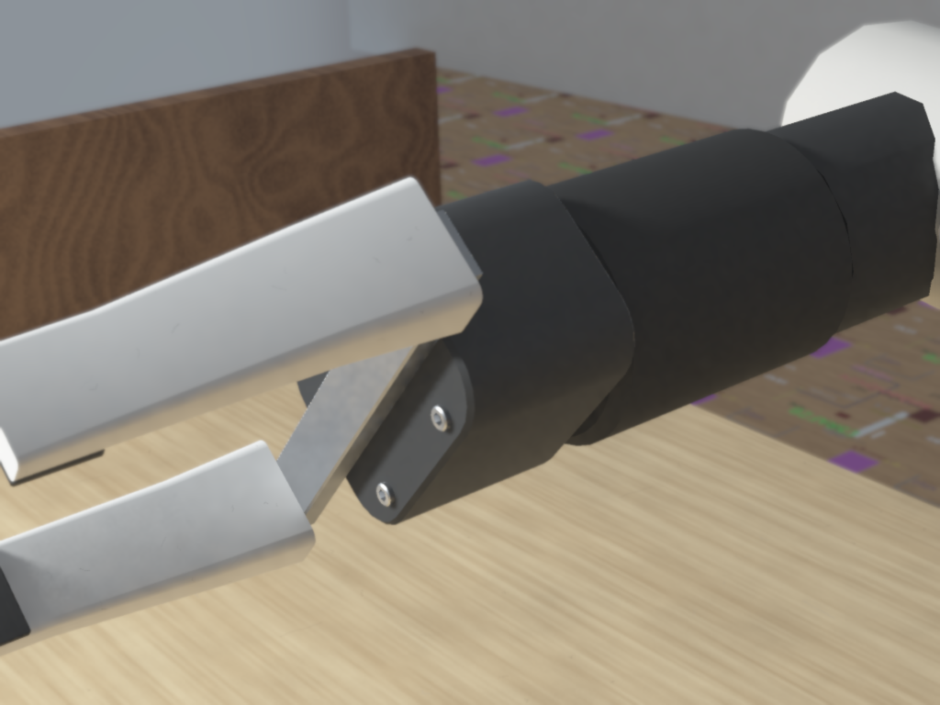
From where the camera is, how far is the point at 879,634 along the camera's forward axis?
72.3 cm

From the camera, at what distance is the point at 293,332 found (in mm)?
285

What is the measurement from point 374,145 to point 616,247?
718mm

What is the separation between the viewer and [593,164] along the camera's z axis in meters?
4.015

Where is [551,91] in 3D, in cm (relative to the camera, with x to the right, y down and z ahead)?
(22.0, -70.6, 469.3)

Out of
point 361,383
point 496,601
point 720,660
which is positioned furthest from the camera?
point 496,601

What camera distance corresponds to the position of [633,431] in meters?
0.917

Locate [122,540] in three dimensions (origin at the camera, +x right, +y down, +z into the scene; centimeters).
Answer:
(-7.2, 3.9, 36.1)

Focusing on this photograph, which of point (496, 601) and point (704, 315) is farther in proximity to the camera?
point (496, 601)

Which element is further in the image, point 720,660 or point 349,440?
point 720,660

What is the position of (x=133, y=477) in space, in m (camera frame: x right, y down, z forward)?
(-0.171, 0.064, 0.885)

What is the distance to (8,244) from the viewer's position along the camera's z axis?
0.928 meters

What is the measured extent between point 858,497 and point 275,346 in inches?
23.63

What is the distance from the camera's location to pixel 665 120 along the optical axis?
14.320ft

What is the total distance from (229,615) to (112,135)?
31.6 centimetres

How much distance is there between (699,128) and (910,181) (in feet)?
12.948

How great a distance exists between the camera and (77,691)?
2.304 feet

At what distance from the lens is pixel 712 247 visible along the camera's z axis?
36.6cm

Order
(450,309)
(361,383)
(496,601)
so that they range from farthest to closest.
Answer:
(496,601), (361,383), (450,309)

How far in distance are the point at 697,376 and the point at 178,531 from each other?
0.115 metres

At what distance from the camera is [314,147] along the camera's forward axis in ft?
3.388

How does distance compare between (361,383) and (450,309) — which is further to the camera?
(361,383)

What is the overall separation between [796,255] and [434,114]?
0.722 meters
